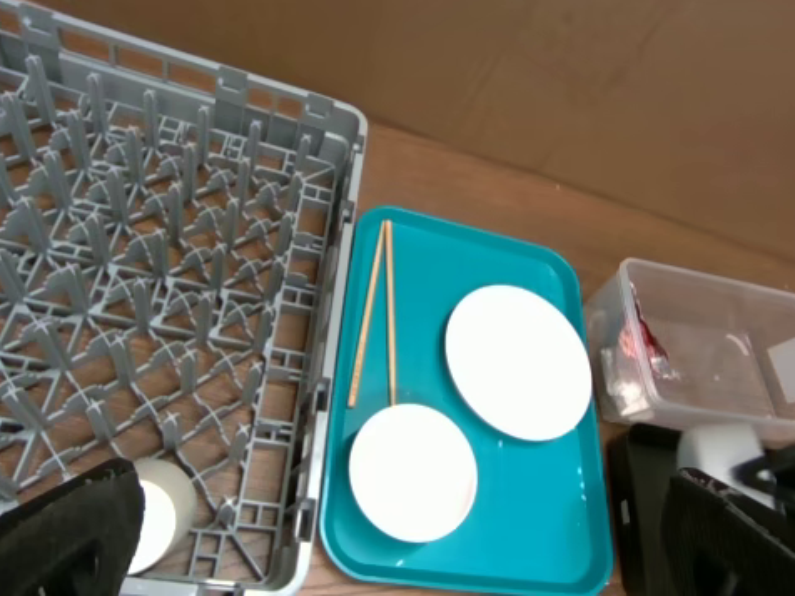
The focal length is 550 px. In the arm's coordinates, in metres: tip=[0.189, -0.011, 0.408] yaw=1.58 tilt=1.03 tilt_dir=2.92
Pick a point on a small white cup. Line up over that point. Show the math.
Small white cup: at (156, 513)
Where the gripper would land: (219, 584)
Offset right in the picture ≈ -0.053 m
Offset up in the picture ≈ 0.035 m
Picture right, in the arm's axes = (cos(yaw), sin(yaw)) = (cos(1.58), sin(1.58)) = (-0.009, 1.000)
Picture up, in the arm's axes = (-sin(yaw), cos(yaw)) = (-1.000, -0.009)
Move = offset right * picture right + offset up * picture up = -0.053 * (-0.009, 1.000) + 0.035 * (-1.000, -0.009) = (-0.035, -0.053) m
Goal = tip + move = (0.189, -0.011) + (-0.035, -0.053) = (0.154, -0.064) m
Distance to move = sqrt((-0.035)^2 + (-0.053)^2) = 0.064 m
Lined up already (within 0.02 m)? 0.064 >= 0.02, so no
